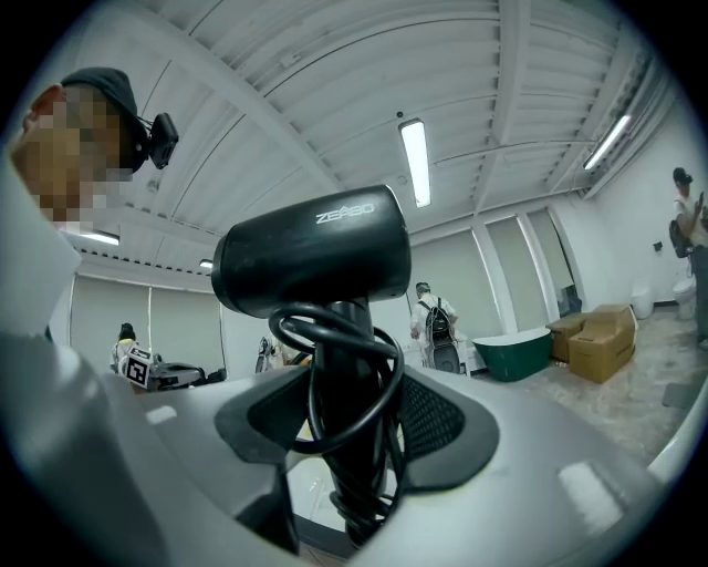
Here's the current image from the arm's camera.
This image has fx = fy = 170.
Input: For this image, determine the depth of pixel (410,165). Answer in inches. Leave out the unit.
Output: 53.4
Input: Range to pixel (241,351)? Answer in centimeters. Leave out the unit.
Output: 383.7
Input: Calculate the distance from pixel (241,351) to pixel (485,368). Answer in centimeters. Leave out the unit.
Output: 552.2
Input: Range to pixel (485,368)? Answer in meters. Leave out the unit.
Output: 2.328
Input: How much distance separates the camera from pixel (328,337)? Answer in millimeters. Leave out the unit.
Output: 87
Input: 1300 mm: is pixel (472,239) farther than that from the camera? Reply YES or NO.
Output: YES
